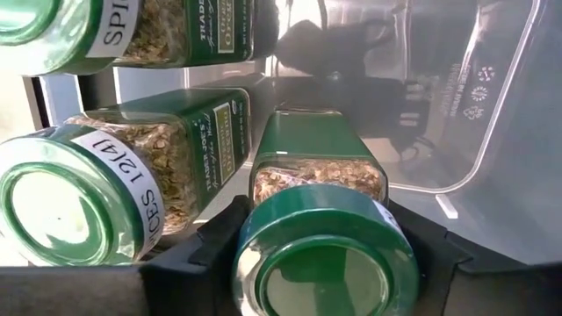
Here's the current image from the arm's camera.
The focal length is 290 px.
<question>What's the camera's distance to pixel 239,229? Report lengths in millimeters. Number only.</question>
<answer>76</answer>
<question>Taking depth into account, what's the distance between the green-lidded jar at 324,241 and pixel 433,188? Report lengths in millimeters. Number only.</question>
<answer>141</answer>
